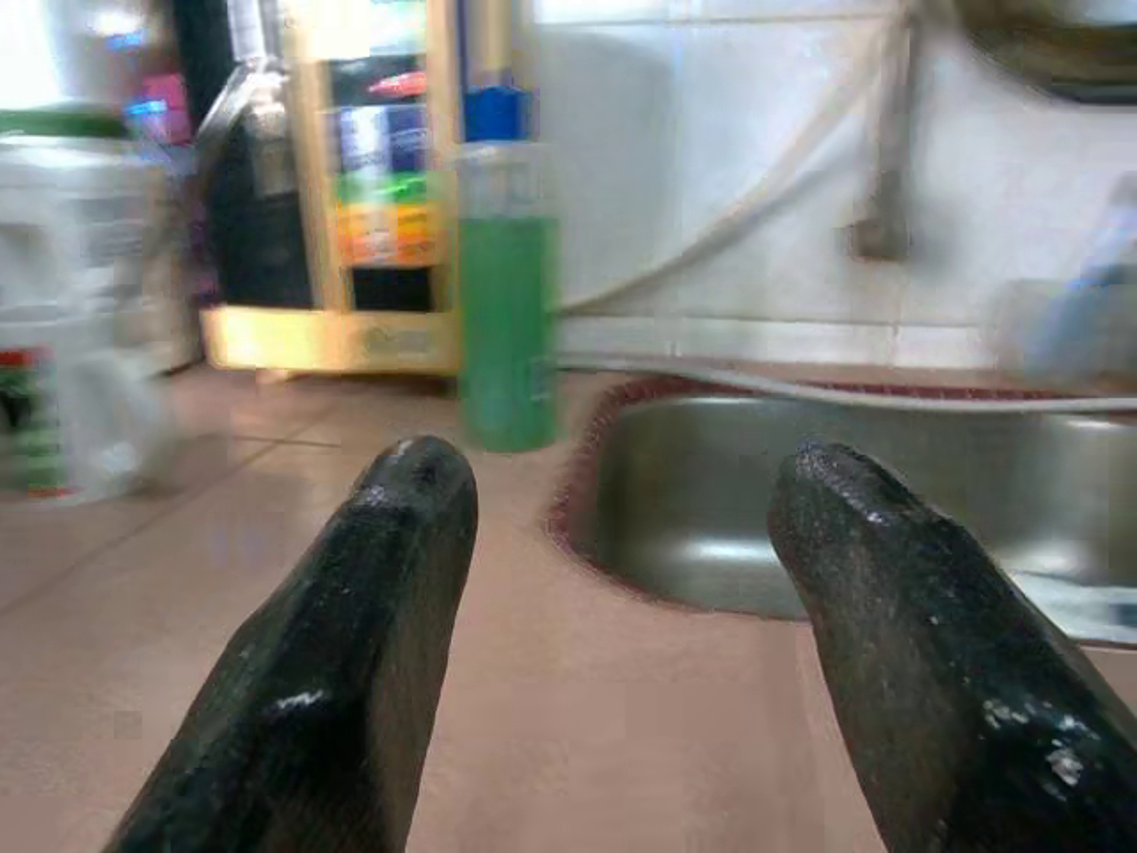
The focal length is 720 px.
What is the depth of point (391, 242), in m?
0.465
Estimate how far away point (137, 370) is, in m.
0.339
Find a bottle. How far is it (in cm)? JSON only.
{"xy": [507, 230], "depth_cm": 37.8}
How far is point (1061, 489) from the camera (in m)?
0.531
